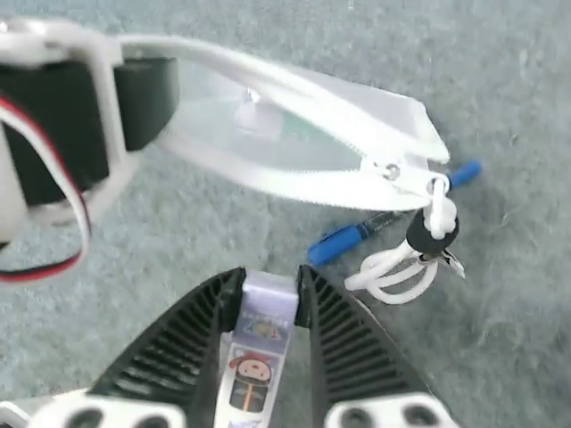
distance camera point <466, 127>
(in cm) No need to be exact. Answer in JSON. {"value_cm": 31}
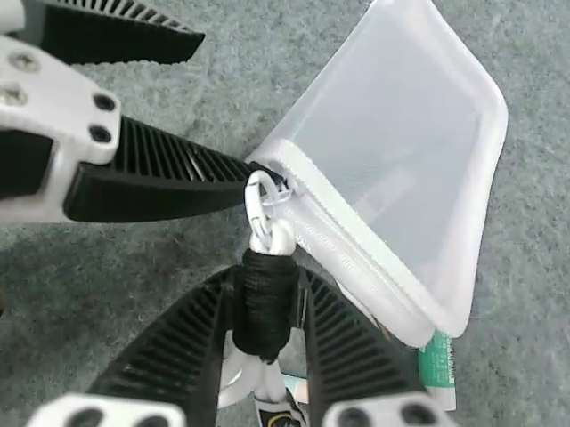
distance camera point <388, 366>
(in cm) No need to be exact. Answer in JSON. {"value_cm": 9}
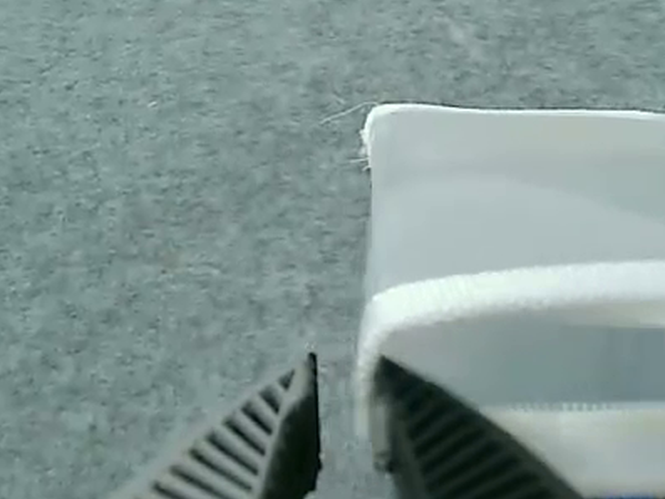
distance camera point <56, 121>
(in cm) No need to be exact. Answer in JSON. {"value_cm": 38}
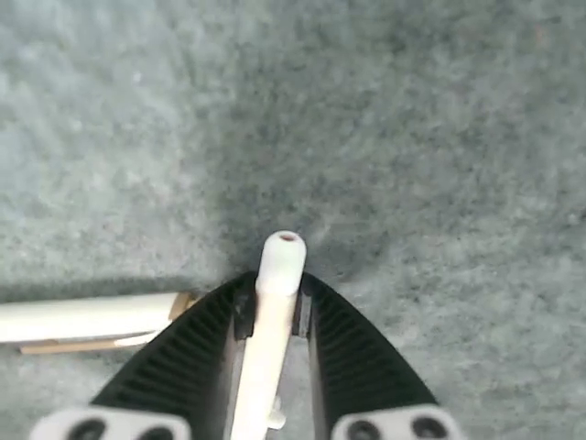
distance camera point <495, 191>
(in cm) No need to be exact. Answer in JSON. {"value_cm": 11}
